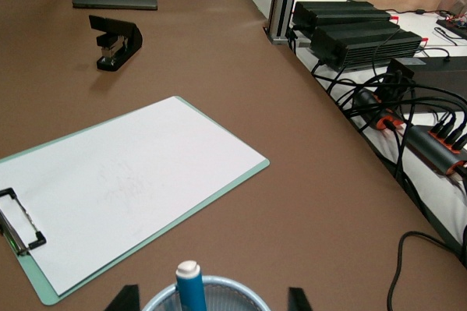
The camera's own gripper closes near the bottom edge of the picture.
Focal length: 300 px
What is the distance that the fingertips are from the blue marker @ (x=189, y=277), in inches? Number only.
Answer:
0.8
